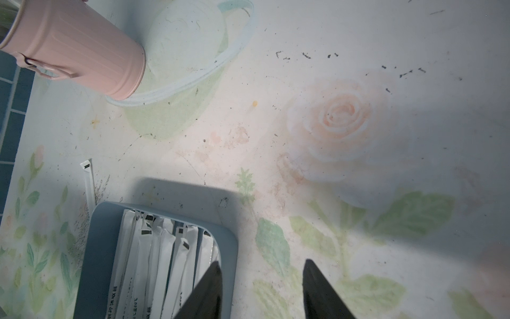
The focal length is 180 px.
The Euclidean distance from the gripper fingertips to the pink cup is 29.9 centimeters.
